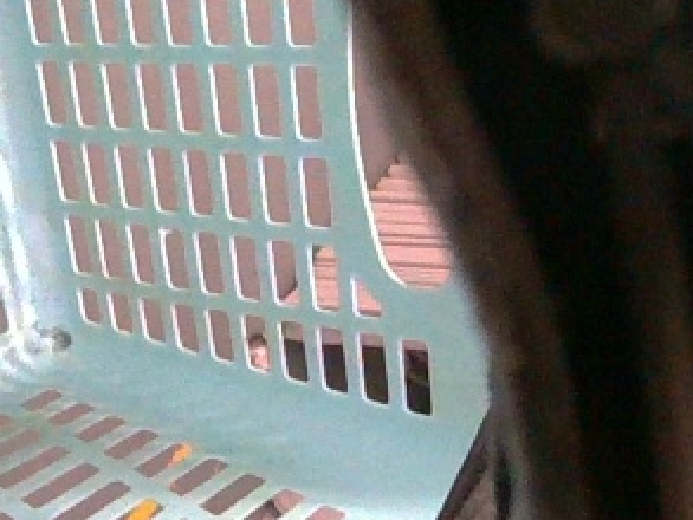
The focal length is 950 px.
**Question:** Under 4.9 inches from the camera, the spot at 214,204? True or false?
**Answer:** false

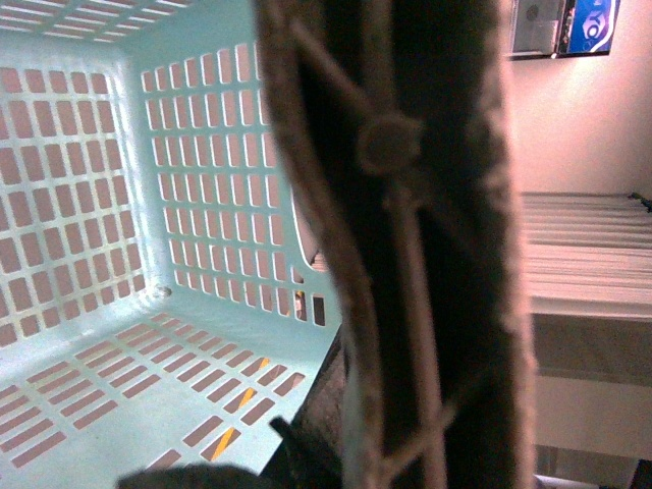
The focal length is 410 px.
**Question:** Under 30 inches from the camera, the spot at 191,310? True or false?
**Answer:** true

